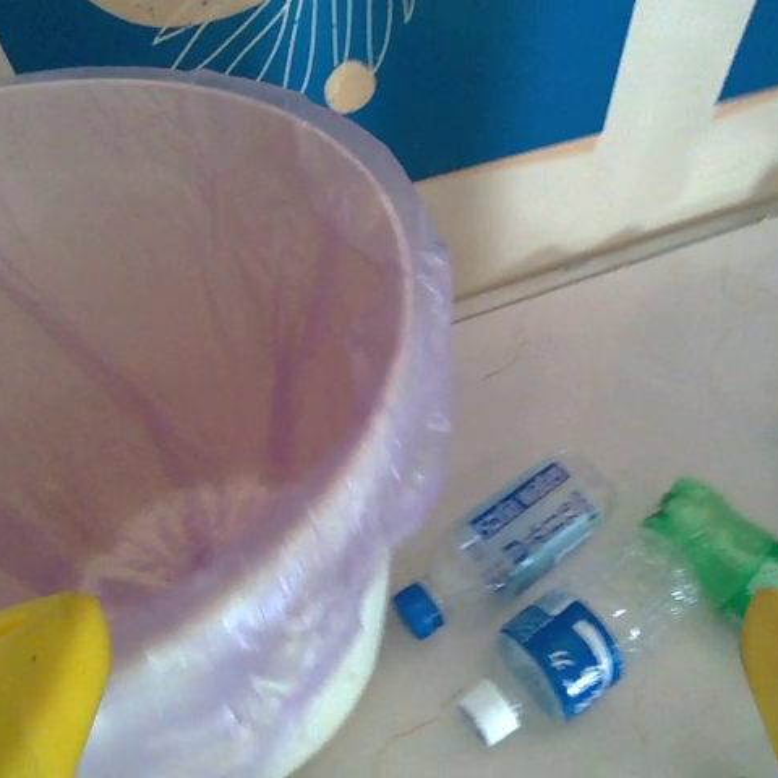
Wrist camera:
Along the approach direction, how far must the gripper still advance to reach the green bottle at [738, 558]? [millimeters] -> The green bottle at [738, 558] is 239 mm ahead.
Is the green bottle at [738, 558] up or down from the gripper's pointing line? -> It's down in the gripper's frame.
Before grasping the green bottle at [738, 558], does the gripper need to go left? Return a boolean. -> false
